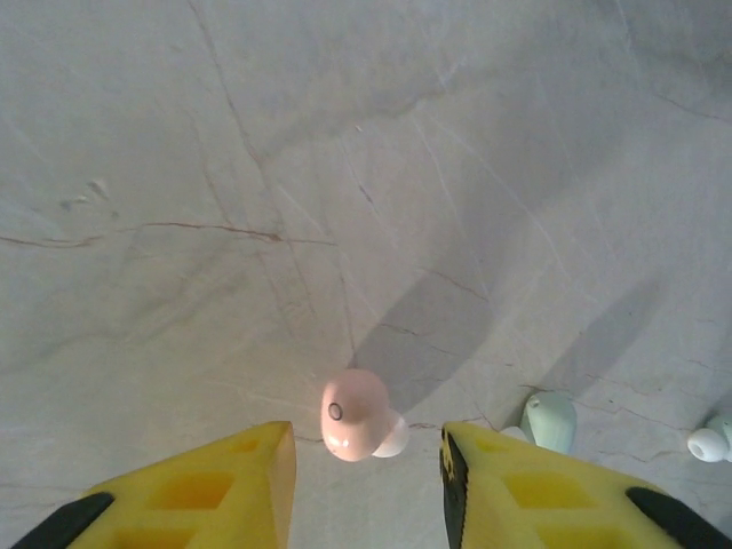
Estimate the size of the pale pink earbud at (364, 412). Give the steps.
True size ≈ 2.0 cm
Endpoints: (364, 371), (364, 458)
Size in pixels = 458 - 371 = 87 px
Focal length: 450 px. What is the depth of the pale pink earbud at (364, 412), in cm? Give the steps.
Depth = focal length * true size / size in pixels = 450 * 2.0 / 87 = 10.3 cm
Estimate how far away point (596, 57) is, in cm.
12.4
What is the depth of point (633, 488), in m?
0.06
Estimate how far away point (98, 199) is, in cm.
8.4
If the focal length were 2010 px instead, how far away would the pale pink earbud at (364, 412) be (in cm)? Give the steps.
Depth = focal length * true size / size in pixels = 2010 * 2.0 / 87 = 46.2 cm
